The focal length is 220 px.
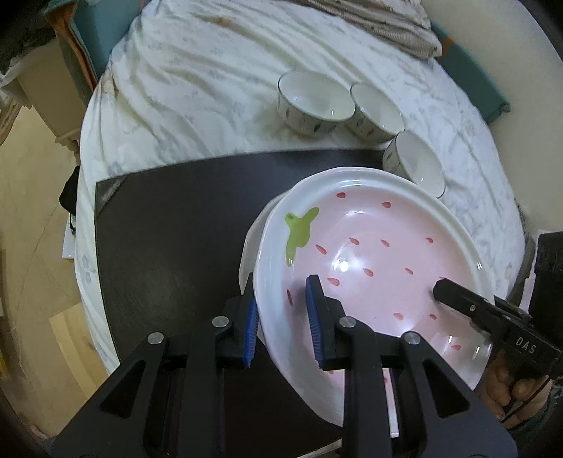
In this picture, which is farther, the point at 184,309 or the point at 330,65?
the point at 330,65

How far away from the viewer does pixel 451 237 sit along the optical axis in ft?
0.48

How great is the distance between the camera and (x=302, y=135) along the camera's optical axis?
0.29 meters

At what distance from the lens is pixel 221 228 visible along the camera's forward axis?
21.8cm

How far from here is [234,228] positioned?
0.729 ft

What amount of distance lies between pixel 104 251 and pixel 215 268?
0.423ft

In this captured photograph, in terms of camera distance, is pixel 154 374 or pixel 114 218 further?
pixel 114 218

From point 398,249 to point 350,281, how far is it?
0.05 m

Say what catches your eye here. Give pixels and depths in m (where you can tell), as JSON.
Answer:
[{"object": "black mat", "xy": [169, 229], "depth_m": 0.202}, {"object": "folded beige fabric", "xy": [387, 25]}, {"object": "wrinkled white cloth", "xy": [210, 88], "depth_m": 0.266}]

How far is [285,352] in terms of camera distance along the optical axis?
3.53 inches

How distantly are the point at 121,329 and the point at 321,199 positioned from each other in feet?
0.74

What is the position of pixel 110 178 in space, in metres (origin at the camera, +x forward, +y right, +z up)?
(0.192, -0.204, 0.057)

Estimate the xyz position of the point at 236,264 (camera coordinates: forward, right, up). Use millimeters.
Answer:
(213, -46, -38)

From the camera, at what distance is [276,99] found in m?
0.29

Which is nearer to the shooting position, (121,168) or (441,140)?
(121,168)

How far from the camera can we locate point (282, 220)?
122 millimetres

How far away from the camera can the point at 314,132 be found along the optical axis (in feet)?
0.88

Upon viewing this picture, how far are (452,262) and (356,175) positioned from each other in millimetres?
117
